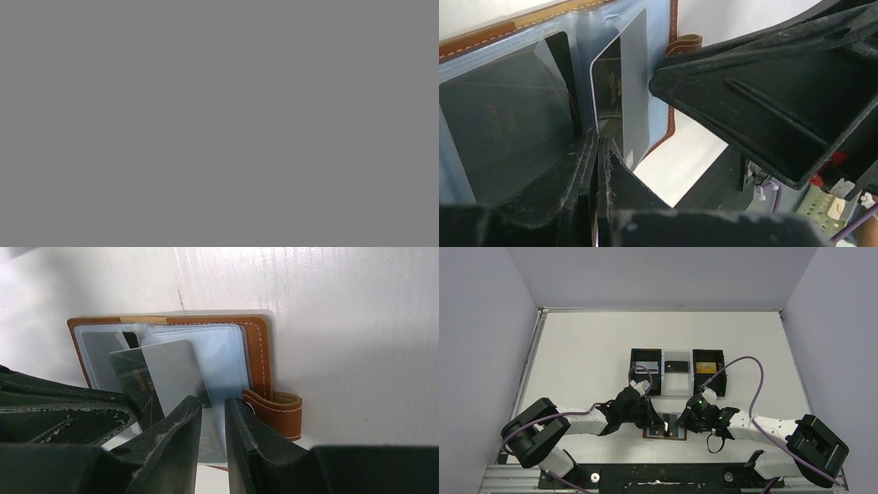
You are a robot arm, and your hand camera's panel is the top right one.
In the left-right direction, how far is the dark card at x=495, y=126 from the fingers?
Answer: Left by 3.6 centimetres
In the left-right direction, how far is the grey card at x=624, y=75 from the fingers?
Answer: Right by 1.1 centimetres
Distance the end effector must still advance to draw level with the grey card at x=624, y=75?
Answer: 3.0 centimetres
